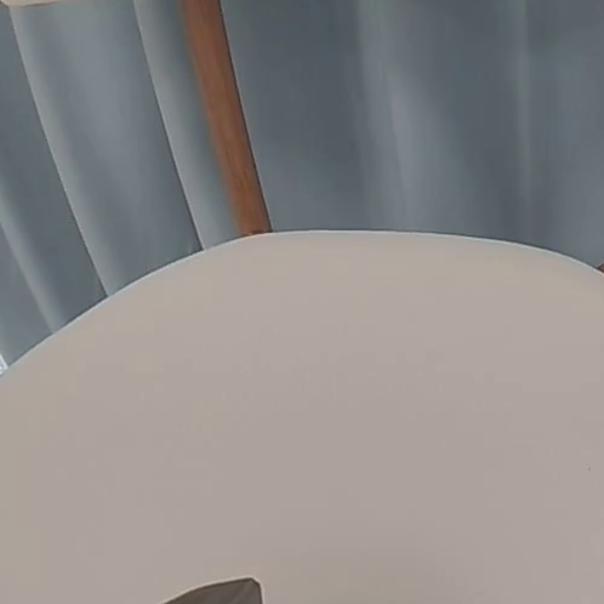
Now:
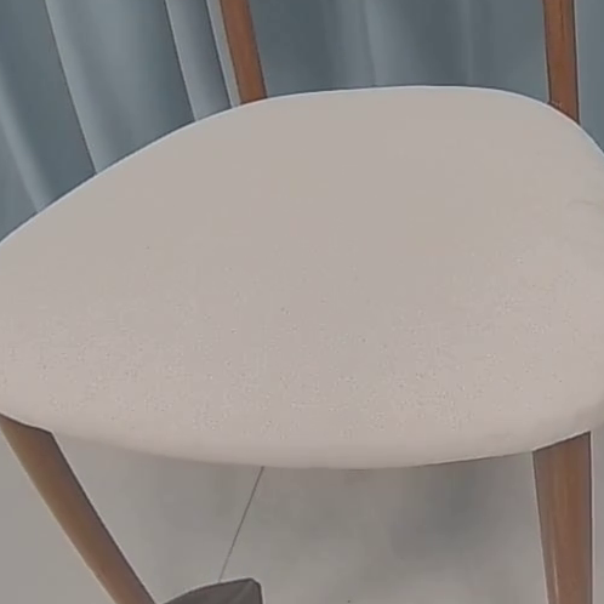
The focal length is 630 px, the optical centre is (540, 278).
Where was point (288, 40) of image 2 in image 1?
[301, 127]
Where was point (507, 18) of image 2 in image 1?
[577, 109]
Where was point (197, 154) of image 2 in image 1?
[143, 342]
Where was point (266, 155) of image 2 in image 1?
[227, 363]
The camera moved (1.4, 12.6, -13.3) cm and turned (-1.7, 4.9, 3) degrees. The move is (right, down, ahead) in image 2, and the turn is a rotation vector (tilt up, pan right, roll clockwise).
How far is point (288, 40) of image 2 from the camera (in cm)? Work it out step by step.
Match in image 1: (301, 127)
Lens distortion: too large to triangulate
Depth by eye ≈ 64.3 cm
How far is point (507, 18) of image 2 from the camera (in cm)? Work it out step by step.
Match in image 1: (577, 109)
Lens distortion: too large to triangulate
Depth by eye ≈ 67.6 cm
